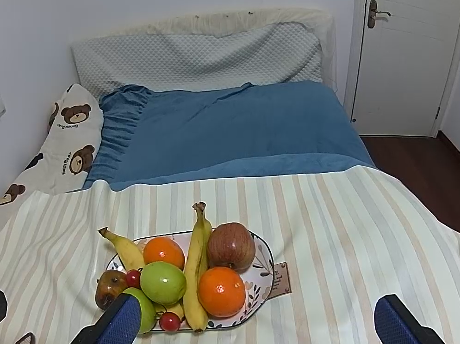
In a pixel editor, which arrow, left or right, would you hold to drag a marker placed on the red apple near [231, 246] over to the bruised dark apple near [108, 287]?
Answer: Left.
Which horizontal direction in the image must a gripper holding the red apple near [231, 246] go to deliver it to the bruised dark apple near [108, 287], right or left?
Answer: Left.
